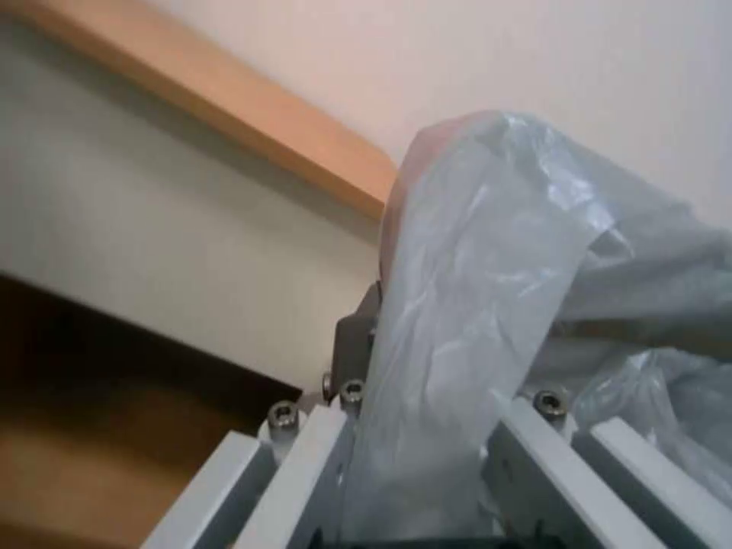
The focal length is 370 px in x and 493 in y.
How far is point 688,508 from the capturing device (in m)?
0.070

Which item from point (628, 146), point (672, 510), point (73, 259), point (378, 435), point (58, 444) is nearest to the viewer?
point (672, 510)

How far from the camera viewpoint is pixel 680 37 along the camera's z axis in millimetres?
518

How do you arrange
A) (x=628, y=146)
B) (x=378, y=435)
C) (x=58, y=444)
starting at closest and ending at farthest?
(x=378, y=435) < (x=58, y=444) < (x=628, y=146)

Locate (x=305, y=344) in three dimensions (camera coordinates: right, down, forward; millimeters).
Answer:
(-57, 46, 356)

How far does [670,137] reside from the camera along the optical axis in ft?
1.878

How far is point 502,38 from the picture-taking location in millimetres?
487

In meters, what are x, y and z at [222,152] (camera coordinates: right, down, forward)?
(-0.112, -0.075, 0.291)

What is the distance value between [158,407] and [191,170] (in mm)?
368

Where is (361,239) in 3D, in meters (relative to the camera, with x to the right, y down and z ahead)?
(-0.004, -0.027, 0.330)

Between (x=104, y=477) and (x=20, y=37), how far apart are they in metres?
0.369

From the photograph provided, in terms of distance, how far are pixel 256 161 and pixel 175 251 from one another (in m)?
0.091

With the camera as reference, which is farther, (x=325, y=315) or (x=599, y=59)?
(x=599, y=59)

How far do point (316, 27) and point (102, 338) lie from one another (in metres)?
0.486

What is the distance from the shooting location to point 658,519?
0.236 ft

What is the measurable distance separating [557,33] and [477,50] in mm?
109

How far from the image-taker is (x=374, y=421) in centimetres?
9.7

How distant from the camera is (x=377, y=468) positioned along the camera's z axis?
95 mm

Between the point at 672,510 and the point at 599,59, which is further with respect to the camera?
the point at 599,59

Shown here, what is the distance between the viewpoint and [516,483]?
0.086 m

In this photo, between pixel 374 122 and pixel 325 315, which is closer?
pixel 325 315

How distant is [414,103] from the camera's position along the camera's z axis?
1.719ft

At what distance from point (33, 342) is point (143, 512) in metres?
0.228
